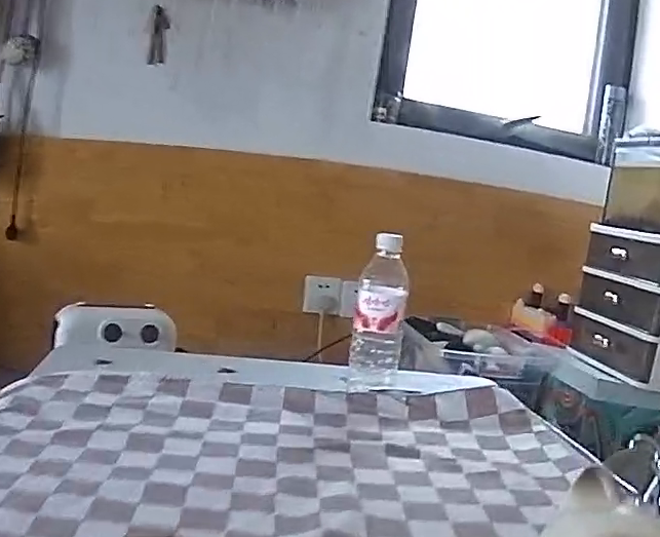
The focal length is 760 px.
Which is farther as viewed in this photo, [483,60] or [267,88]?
[483,60]

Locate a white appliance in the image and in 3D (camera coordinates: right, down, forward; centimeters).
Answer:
(116, 328), at (-39.0, 9.8, 135.9)

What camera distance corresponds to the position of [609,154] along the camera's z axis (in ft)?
6.26

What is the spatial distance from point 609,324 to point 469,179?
1.786 ft

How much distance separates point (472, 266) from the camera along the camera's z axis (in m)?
1.84

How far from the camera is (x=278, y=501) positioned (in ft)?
2.09

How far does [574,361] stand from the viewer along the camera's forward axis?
151.7 centimetres

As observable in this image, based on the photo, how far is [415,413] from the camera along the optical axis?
92.3cm

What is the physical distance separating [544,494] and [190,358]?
62.4 cm

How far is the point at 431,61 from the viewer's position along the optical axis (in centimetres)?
187.3

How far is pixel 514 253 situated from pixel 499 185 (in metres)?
0.17

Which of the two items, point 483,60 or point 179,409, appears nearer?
point 179,409

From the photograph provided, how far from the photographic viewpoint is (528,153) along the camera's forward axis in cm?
186.5

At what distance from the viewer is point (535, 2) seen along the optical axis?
1.91 metres

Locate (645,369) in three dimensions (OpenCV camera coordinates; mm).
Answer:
(585, 175, 1332)

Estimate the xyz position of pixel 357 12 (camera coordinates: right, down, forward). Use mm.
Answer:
(53, -616, 1765)

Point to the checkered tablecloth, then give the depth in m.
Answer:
[306, 456], 0.756 m

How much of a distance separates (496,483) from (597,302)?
88.2cm

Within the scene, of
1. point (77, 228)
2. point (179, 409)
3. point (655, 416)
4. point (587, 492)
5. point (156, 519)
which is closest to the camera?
point (587, 492)

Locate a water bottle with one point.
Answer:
[380,312]
